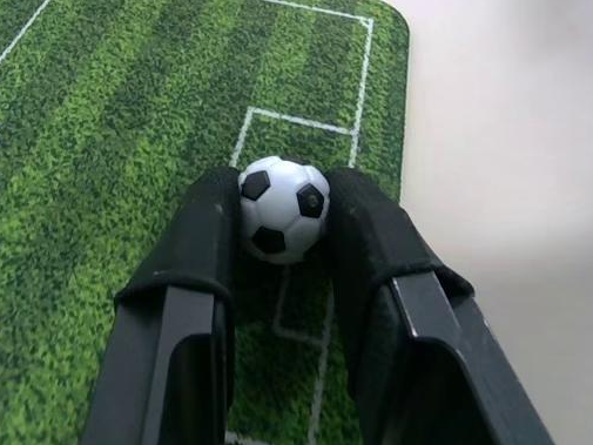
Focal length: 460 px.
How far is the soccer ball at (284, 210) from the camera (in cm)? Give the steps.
Actual span ≈ 2.1 cm
Opposite edges: (284, 160), (284, 264)
Span in pixels = 264 − 160 = 104 px
Depth = focal length × actual span / span in pixels = 460 × 2.1 / 104 = 9.3 cm
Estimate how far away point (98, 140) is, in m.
0.11
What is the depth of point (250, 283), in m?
0.10
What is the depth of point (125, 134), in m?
0.11
